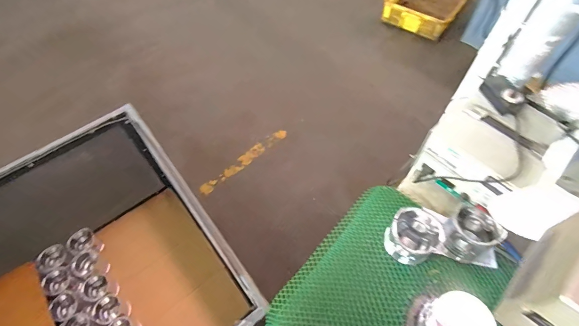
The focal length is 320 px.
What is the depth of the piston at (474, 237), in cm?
64.1
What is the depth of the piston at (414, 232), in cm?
62.2
